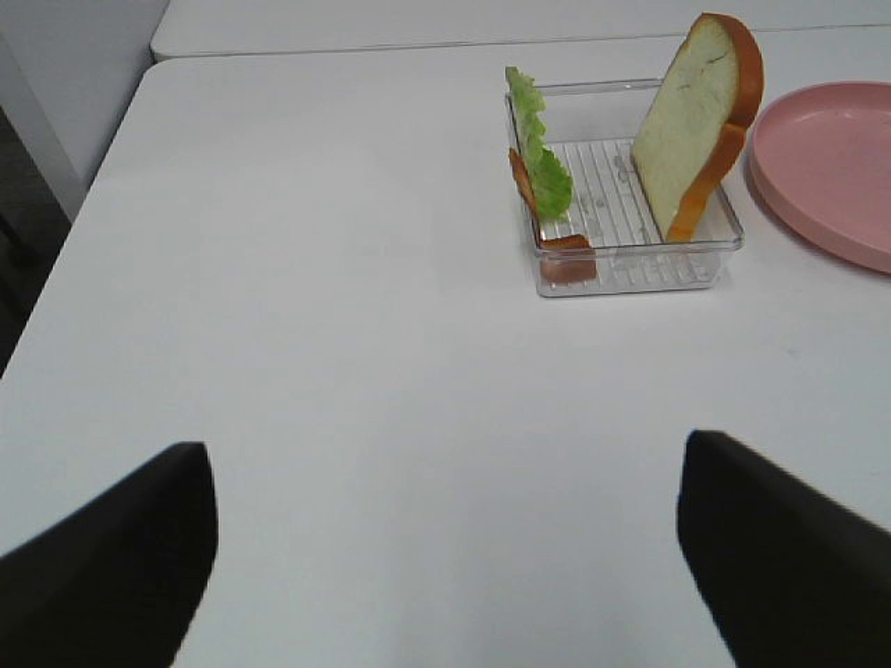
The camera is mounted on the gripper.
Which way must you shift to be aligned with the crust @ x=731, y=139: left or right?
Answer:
Right
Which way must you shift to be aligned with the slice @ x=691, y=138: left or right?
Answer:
Right
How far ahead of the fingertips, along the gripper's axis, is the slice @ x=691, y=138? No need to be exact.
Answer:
~15 inches
